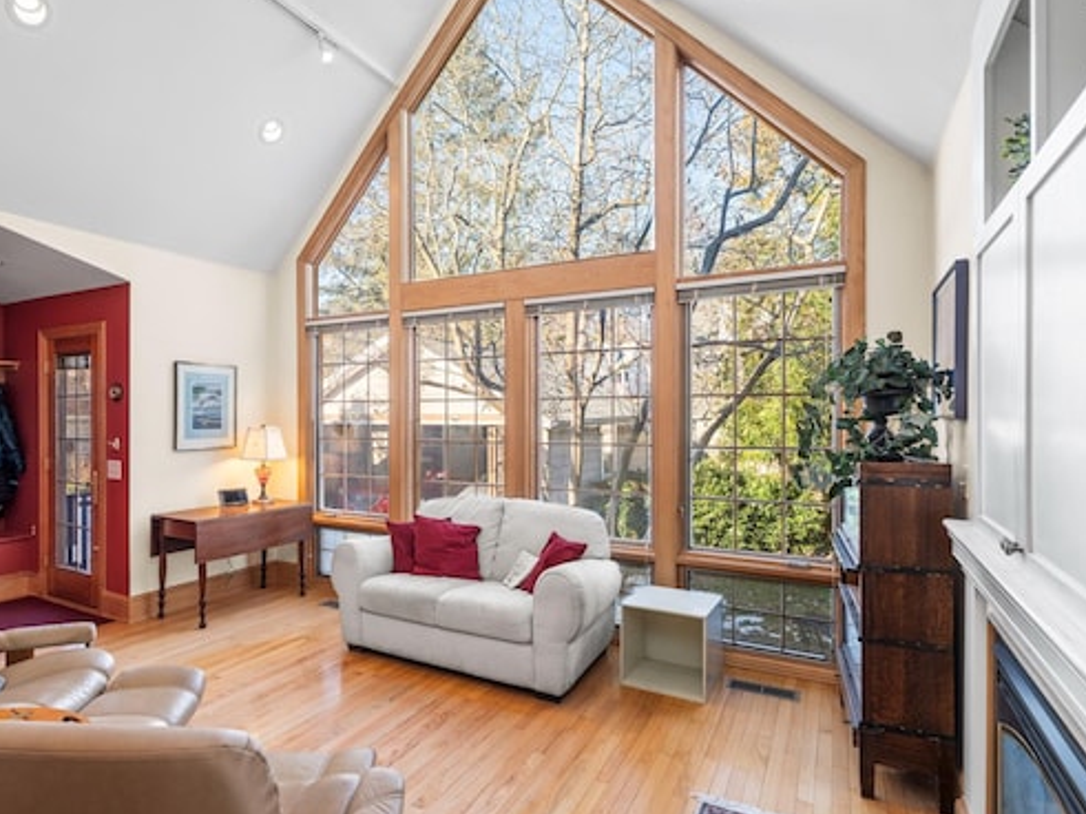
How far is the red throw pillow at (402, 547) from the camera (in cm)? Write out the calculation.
Edge pixels: (400, 521), (400, 573)
True span ≈ 31.3 cm
Span in the image = 573 - 521 = 52 px
Focal length ≈ 640 px
Distance = focal length × true span / span in the image = 640 × 31.3 / 52 = 385.2 cm
